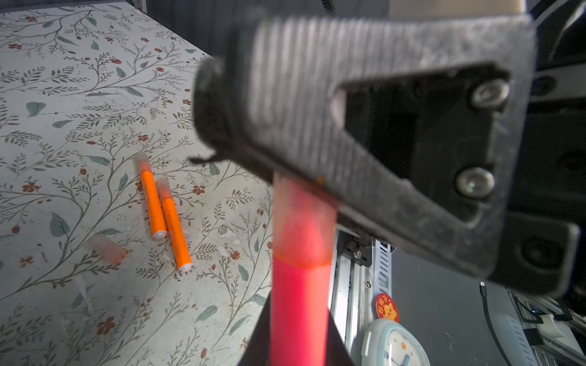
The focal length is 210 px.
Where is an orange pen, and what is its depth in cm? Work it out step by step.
Location: (171, 217)
Edges: (161, 177), (186, 271)
Span in pixels = sqrt((186 - 161)^2 + (271 - 177)^2) = 97 px
True span ≈ 13.6 cm
Depth = focal length * true span / span in pixels = 210 * 13.6 / 97 = 29.4 cm
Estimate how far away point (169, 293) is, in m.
0.242
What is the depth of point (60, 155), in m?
0.275
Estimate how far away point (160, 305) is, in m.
0.233
